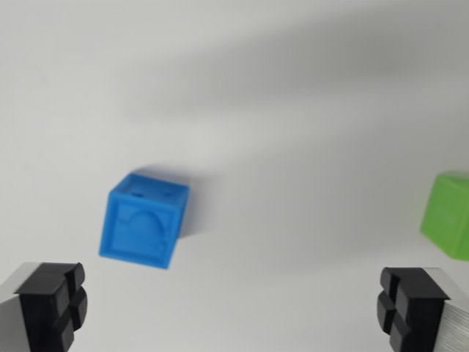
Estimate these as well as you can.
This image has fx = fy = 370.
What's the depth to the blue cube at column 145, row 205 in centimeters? ~26.8 cm
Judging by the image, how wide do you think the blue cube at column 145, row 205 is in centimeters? ~5.4 cm
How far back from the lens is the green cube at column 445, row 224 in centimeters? ~30.3 cm
